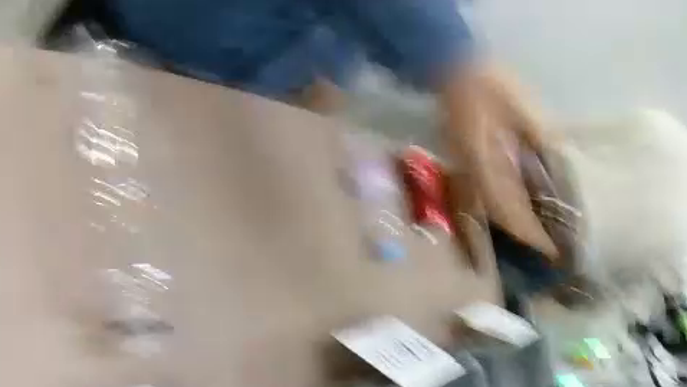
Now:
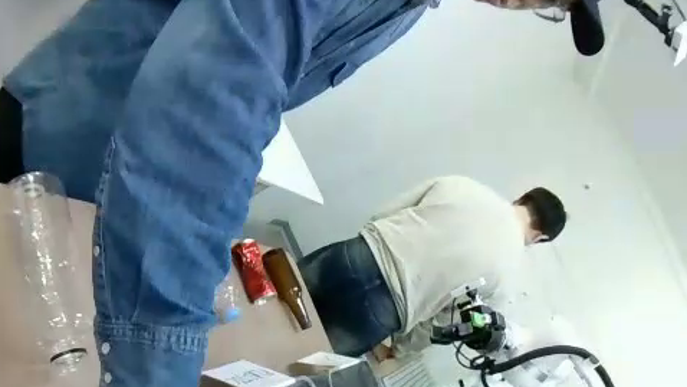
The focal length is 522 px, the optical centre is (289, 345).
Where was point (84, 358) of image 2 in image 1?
[169, 318]
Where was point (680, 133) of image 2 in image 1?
out of view
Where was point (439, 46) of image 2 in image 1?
out of view
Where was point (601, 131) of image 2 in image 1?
out of view
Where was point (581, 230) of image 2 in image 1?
out of view
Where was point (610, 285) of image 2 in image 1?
out of view
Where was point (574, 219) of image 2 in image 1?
out of view
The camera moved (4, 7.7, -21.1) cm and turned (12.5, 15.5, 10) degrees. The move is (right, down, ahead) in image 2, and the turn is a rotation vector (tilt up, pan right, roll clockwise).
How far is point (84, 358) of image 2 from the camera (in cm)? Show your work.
Same point in image 1: (169, 318)
Lens distortion: too large to triangulate
Estimated depth ≈ 59.0 cm
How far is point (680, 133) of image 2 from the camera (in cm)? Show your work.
Same point in image 1: out of view, so can't triangulate
Estimated depth ≈ 244.0 cm
